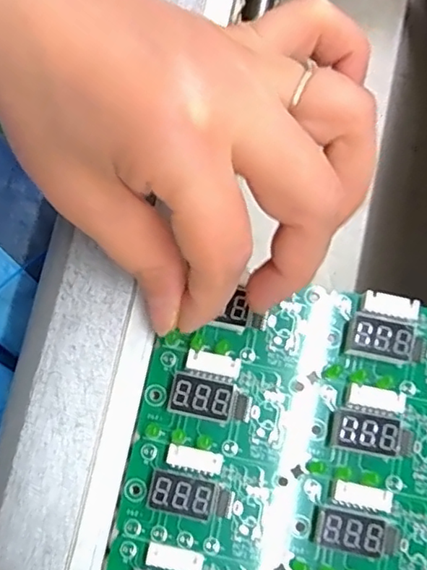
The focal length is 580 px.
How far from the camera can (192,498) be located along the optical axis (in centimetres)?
20.2

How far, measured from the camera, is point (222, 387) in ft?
0.709

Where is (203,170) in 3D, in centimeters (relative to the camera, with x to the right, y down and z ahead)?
(-0.4, -3.0, 16.4)

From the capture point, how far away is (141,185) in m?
0.172

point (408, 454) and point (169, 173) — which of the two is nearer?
point (169, 173)

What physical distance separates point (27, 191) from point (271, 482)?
0.275 metres

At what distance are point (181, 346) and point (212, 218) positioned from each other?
0.071 meters

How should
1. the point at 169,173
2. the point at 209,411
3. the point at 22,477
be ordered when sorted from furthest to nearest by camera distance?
the point at 209,411
the point at 22,477
the point at 169,173

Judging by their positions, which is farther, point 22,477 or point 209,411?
point 209,411

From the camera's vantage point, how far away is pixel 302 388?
228mm

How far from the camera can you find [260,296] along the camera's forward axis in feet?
0.687

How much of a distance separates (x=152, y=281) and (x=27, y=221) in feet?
0.739

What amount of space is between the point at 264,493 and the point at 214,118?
133 mm

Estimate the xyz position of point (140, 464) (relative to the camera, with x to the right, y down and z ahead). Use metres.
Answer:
(-0.028, 0.068, 0.210)

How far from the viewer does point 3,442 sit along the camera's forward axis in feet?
0.648

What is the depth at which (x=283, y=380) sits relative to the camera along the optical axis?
228 mm

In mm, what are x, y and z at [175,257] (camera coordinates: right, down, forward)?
(-14, -8, 201)

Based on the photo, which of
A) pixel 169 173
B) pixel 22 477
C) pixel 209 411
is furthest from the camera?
pixel 209 411

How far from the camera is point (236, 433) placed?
0.716 ft

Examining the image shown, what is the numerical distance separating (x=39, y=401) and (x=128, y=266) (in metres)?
0.059

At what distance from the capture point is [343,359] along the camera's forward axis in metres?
0.232

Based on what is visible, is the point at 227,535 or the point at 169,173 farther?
the point at 227,535

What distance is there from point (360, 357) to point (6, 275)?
0.256 meters
